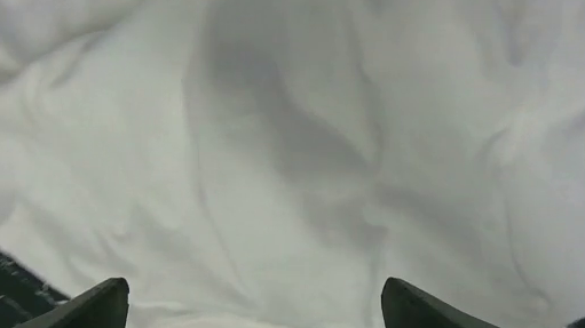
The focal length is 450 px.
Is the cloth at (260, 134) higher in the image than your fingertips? Yes.
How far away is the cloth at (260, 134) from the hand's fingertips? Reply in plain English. 6 inches.
